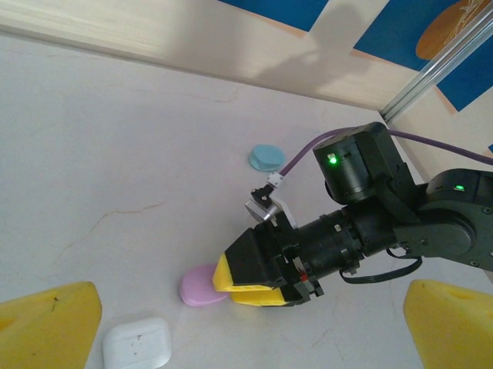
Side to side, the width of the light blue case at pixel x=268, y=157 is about 2.4 in.
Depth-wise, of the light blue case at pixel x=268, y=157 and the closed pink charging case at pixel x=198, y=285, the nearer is the closed pink charging case.
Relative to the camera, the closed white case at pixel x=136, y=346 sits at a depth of 10.6 in.
